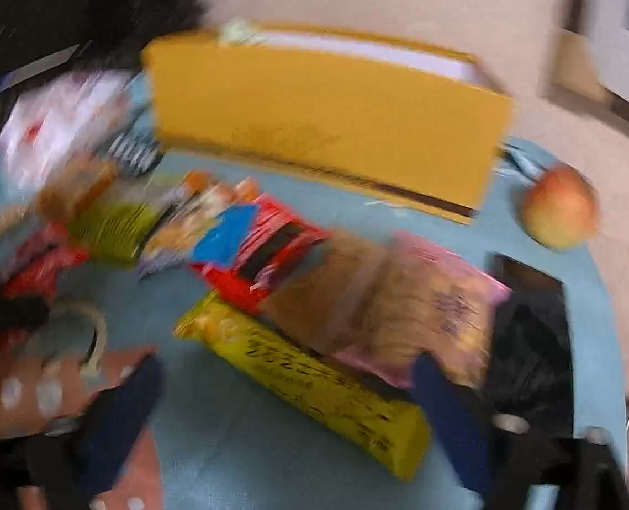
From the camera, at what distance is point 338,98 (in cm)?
23.8

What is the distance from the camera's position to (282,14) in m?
0.448

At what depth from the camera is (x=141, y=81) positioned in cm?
45.5

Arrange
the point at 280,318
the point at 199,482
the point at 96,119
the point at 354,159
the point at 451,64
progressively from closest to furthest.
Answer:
the point at 199,482, the point at 280,318, the point at 354,159, the point at 96,119, the point at 451,64

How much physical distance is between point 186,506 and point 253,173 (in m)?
0.265

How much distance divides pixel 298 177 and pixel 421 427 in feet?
0.756

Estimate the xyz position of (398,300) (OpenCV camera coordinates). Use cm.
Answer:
(4.2, 2.3, 16.7)

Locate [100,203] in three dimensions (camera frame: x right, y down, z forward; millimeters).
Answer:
(-169, -42, 230)

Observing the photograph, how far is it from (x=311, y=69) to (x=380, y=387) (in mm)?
218

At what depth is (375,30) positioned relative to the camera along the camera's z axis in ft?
1.383

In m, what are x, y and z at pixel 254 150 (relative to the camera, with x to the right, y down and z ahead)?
(-0.053, -0.096, 0.296)

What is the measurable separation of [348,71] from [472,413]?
0.228 metres

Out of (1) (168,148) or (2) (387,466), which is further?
(1) (168,148)

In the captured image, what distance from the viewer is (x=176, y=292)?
0.197 meters

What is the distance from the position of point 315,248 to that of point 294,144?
0.117 m

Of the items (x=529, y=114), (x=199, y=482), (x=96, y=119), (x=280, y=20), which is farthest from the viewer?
(x=280, y=20)

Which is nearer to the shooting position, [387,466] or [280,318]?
[387,466]

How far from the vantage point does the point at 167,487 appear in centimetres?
11.4

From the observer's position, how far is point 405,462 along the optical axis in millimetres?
125

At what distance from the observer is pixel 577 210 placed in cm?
22.1

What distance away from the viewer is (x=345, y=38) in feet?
1.283

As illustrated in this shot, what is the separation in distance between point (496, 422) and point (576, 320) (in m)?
0.205

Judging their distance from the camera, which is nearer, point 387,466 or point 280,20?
point 387,466
